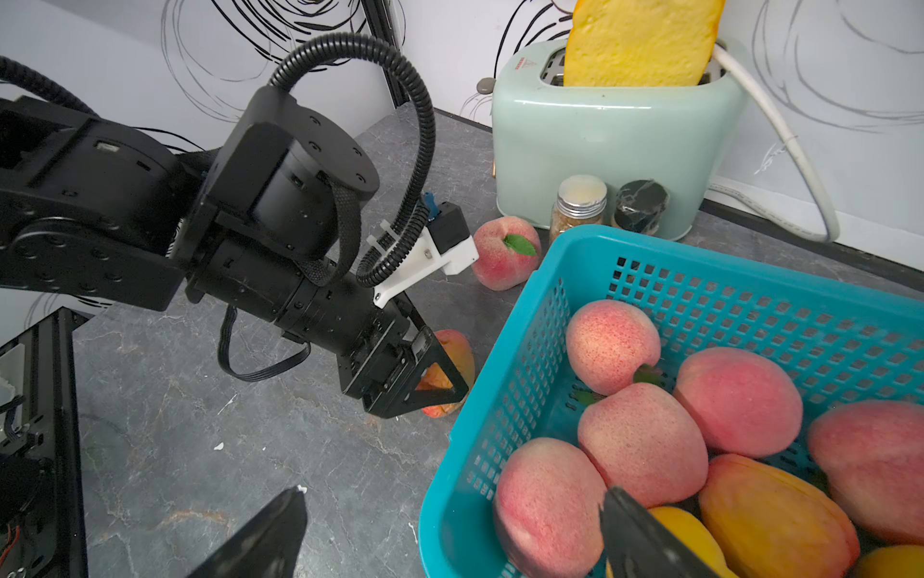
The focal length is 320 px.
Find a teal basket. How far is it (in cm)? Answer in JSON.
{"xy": [505, 346], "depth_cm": 23.3}
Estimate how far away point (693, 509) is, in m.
0.221
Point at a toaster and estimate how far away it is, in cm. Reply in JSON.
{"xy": [609, 150], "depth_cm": 30.2}
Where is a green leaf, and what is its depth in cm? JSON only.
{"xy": [521, 245], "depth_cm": 33.0}
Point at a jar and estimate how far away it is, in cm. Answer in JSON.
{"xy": [577, 205], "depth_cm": 28.3}
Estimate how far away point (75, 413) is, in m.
0.412
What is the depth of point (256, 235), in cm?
16.9
